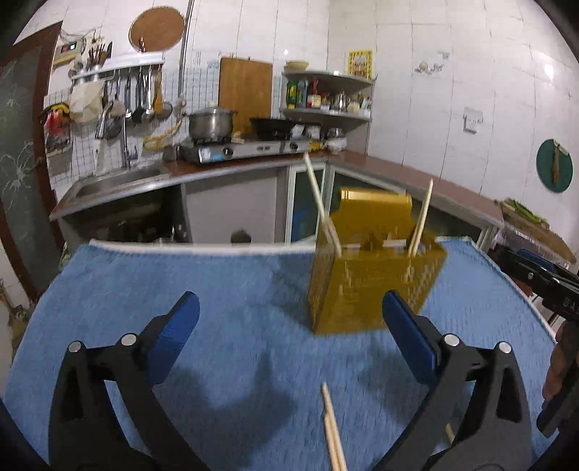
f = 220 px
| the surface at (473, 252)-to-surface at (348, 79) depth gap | 37.6 in |
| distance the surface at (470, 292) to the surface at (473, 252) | 7.9 in |
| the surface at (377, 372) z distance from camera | 8.4 in |
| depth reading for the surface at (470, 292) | 13.0 in |
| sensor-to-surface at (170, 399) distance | 6.3 in |
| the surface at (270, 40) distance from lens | 50.2 in |
